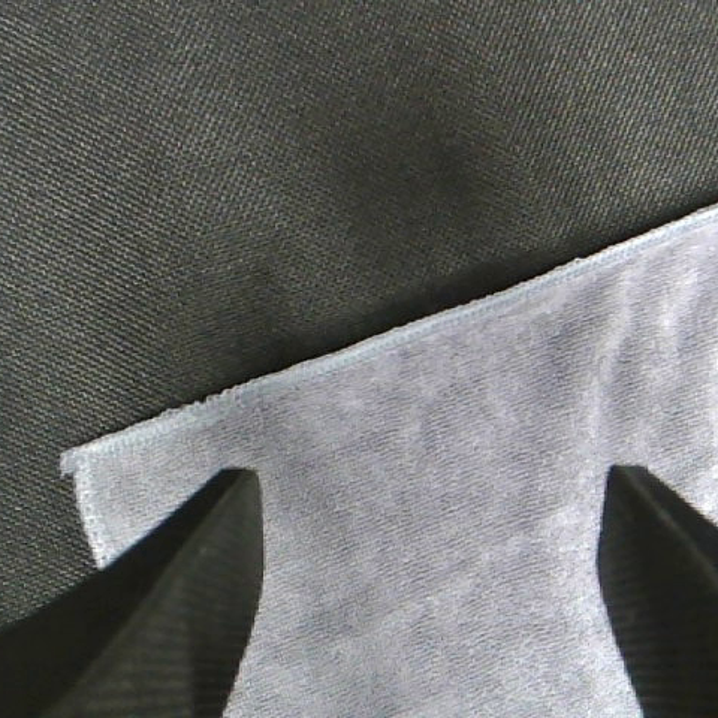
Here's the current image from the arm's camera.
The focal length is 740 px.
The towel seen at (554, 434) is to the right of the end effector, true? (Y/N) Y
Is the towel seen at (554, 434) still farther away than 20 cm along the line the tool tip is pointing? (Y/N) N
